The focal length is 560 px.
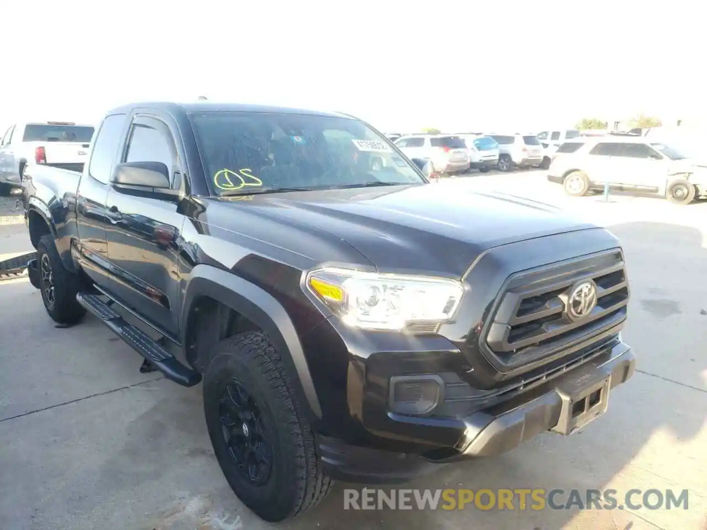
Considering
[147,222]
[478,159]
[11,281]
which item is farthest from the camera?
[478,159]

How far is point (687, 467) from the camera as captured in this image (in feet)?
10.2

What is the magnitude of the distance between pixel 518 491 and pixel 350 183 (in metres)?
1.95

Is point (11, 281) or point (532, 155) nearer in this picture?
point (11, 281)

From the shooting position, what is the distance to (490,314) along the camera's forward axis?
2064mm

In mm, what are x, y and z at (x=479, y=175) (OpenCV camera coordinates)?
(5040, -3584, 22422)

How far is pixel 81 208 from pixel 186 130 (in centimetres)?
165

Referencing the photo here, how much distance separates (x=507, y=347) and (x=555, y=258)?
473 millimetres

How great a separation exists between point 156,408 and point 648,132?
1336 inches

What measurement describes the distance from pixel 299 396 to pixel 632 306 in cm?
465

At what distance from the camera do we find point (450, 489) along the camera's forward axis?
9.66 feet

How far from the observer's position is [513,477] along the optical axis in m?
3.03

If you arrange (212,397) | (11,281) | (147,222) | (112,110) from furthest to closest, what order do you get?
(11,281), (112,110), (147,222), (212,397)

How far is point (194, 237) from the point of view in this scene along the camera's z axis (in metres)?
2.84

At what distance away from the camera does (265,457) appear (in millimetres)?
2533

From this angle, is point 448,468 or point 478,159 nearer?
point 448,468

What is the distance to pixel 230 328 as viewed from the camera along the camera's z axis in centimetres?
280

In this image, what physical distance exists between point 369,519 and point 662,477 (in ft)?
5.30

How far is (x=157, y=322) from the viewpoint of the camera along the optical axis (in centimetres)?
348

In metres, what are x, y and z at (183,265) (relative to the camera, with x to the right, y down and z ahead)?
(-0.88, 0.00, 2.91)

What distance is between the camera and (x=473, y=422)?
2049 mm

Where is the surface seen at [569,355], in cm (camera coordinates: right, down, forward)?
(94, 40, 244)

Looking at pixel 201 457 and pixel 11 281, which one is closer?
pixel 201 457
